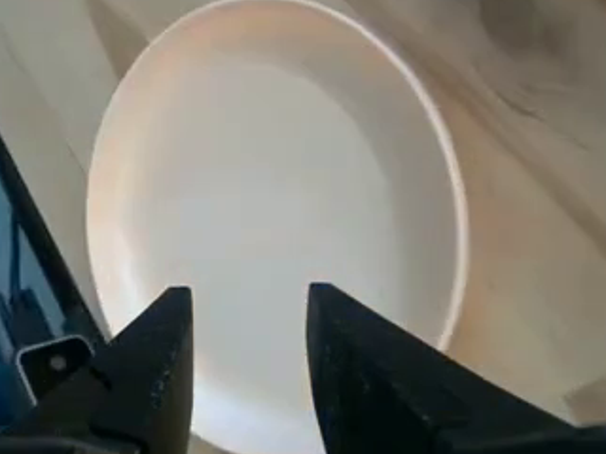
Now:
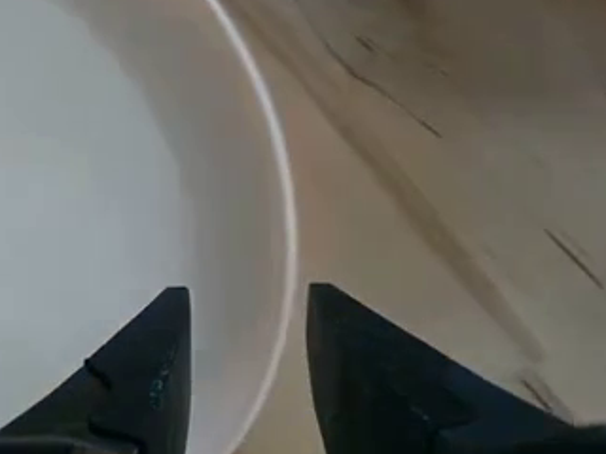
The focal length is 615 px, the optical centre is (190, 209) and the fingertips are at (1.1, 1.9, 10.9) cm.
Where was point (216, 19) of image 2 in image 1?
[410, 87]
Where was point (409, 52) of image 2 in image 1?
[558, 89]
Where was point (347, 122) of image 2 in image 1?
[514, 143]
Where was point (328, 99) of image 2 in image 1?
[499, 128]
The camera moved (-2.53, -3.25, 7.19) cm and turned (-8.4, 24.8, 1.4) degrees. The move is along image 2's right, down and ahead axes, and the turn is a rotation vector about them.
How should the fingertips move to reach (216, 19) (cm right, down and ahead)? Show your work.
Same point in image 1: (410, 87)
Lens distortion: small
Without the rotation = (410, 87) rotated by (8.4, -24.8, -1.4) degrees = (133, -4)
Parallax in x = 133 - 216 = -83 px
Pixels from centre = 133 - 190 = -57 px
Depth = (focal length * move right - pixels from centre * move ahead) / parallax = (615 * (-2.53) - (-57) * 7.19) / (-83) = (-1555.95 - (-409.83)) / (-83) = -1146.12 / (-83) = 13.8 cm
Right of the camera = (x - centre x) * depth / focal length = (216 - 190) * 13.8 / 615 = 0.6 cm
Down from the camera = (y - centre y) * depth / focal length = (19 - 209) * 13.8 / 615 = -4.3 cm
From the fingertips = (right, down, depth) - fingertips = (0.6, -4.3, 13.8) - (1.1, 1.9, 10.9) = (-0.5, -6.2, 2.9) cm
Would the fingertips close on that exact spot? no
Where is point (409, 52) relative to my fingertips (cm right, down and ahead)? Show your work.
Same point in image 1: (558, 89)
Lens distortion: small
Without the rotation = (558, 89) rotated by (8.4, -24.8, -1.4) degrees = (259, 10)
Parallax in x = 259 - 409 = -150 px
Pixels from centre = 259 - 190 = 69 px
Depth = (focal length * move right - pixels from centre * move ahead) / parallax = (615 * (-2.53) - 69 * 7.19) / (-150) = (-1555.95 - 496.11) / (-150) = -2052.06 / (-150) = 13.7 cm
Right of the camera = (x - centre x) * depth / focal length = (409 - 190) * 13.7 / 615 = 4.9 cm
Down from the camera = (y - centre y) * depth / focal length = (52 - 209) * 13.7 / 615 = -3.5 cm
From the fingertips = (right, down, depth) - fingertips = (4.9, -3.5, 13.7) - (1.1, 1.9, 10.9) = (3.8, -5.4, 2.8) cm
Would the fingertips close on that exact spot? no
